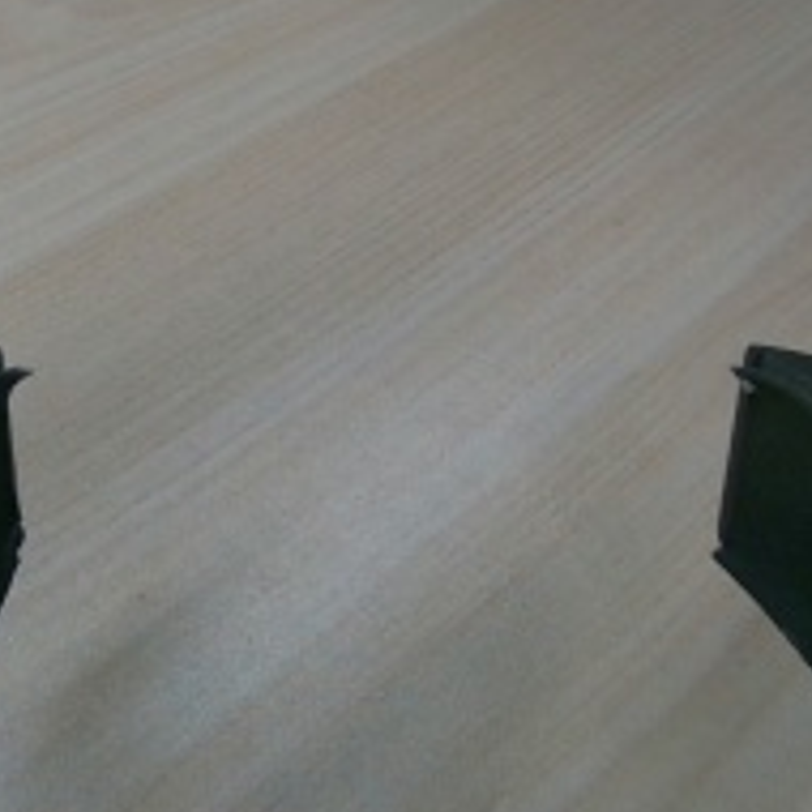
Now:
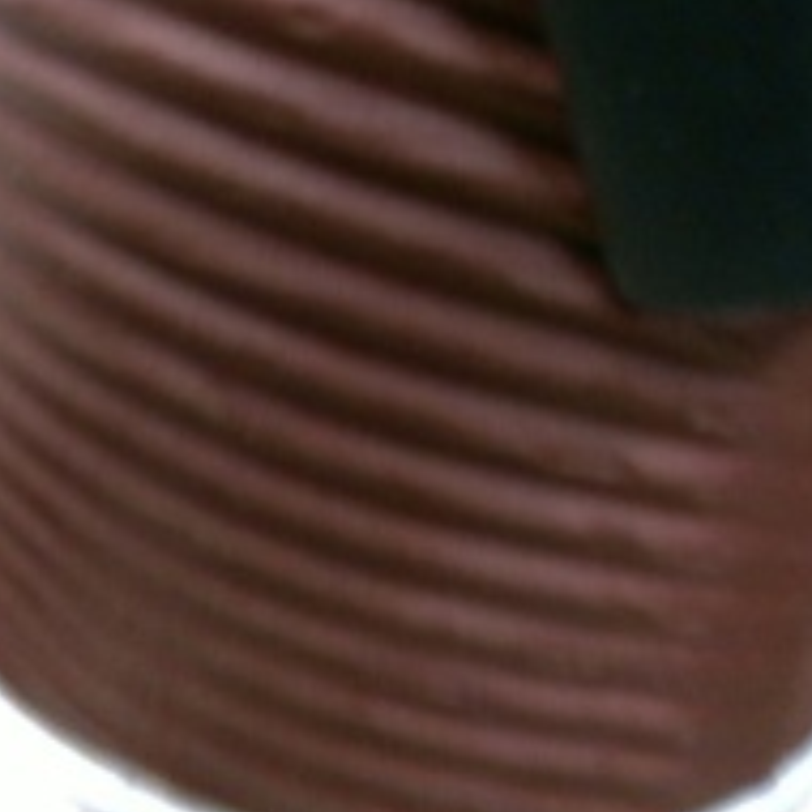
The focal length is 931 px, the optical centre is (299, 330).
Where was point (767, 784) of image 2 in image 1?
out of view
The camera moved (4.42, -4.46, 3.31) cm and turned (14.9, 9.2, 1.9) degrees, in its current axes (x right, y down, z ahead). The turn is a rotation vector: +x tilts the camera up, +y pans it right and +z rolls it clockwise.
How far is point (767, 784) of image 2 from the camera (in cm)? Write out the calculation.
Match in image 1: out of view, so can't triangulate
Depth: about 6.0 cm
